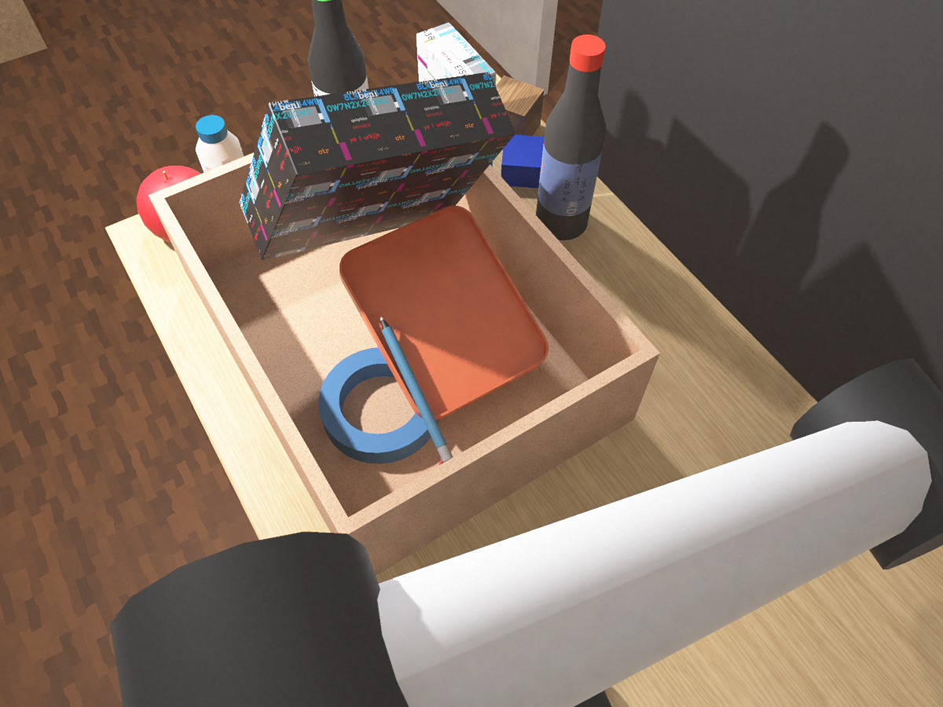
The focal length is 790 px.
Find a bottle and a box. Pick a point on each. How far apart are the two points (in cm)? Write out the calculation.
Bottle: pixel (573, 144), depth ≈ 76.5 cm
Box: pixel (368, 159), depth ≈ 59.0 cm
Gap in the image plane ≈ 18.5 cm
Depth gap = 76.5 - 59.0 = 17.5 cm
Total distance = √(gap in the image plane² + depth gap²) = √(18.5² + 17.5²) = 25.5 cm
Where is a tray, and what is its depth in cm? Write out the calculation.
Position in the image: (445, 309)
Opposite edges: (398, 227), (489, 392)
Size in the image = √((489 - 398)² + (392 - 227)²) = 188 px
True size ≈ 18.2 cm
Distance from the camera = focal length × true size / size in the image = 790 × 18.2 / 188 = 76.5 cm
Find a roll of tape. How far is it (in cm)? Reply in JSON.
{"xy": [353, 437], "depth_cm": 71.9}
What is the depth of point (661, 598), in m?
0.37
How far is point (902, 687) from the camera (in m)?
0.63
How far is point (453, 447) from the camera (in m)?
0.74
